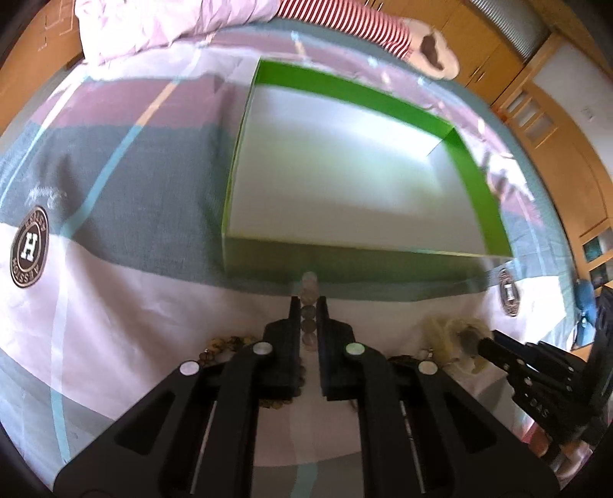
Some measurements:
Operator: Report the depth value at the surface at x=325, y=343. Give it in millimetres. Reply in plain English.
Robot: Maybe 84 millimetres.
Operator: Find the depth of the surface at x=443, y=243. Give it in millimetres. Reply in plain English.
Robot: It's about 249 millimetres away.
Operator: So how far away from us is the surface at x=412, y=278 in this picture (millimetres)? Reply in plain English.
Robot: Around 196 millimetres.
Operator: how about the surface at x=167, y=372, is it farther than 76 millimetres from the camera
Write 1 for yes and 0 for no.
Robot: 1
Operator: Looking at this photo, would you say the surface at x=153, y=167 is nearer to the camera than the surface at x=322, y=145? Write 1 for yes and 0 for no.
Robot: 1
